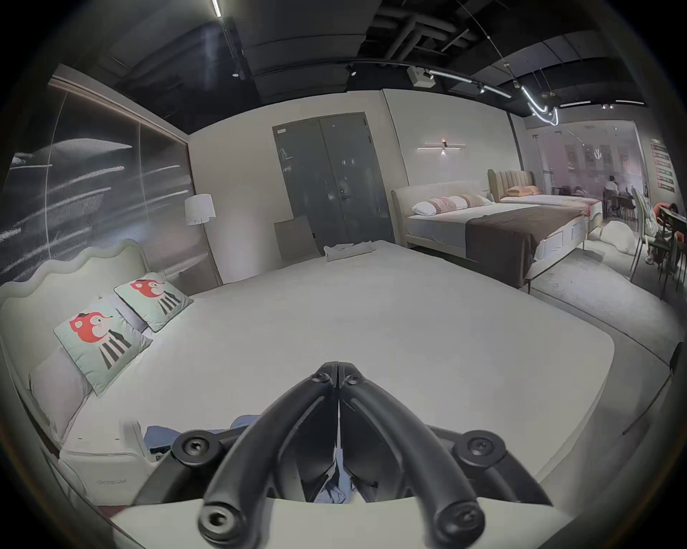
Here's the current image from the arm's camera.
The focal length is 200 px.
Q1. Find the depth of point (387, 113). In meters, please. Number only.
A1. 2.575

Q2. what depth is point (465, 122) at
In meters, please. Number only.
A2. 2.770

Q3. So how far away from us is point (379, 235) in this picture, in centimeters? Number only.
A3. 314.0

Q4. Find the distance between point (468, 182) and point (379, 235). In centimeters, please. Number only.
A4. 198.9

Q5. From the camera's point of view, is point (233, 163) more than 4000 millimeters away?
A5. no

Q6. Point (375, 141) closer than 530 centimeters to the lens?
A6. yes

